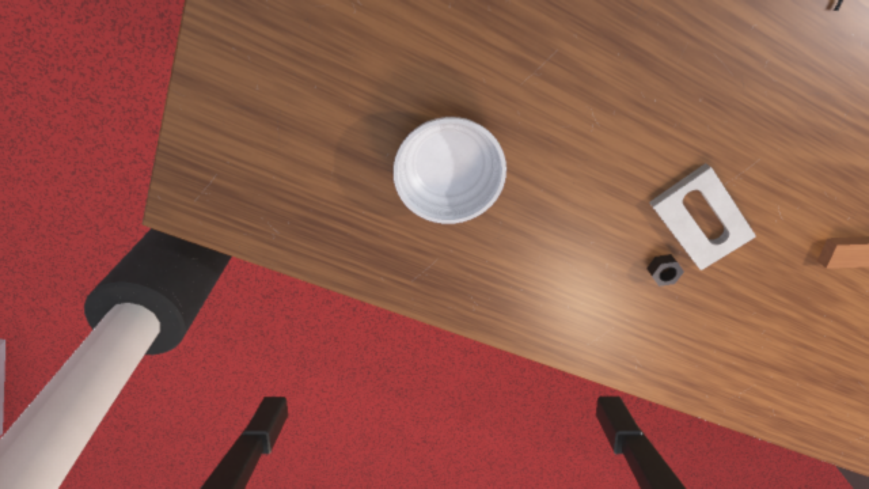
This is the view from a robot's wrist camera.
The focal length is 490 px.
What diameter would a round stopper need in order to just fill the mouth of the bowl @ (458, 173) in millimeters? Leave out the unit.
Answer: 82
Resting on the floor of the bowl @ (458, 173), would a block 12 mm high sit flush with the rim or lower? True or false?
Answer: true
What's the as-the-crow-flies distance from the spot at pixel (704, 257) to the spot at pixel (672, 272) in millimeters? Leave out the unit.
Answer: 30
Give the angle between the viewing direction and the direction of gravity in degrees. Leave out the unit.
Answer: 32
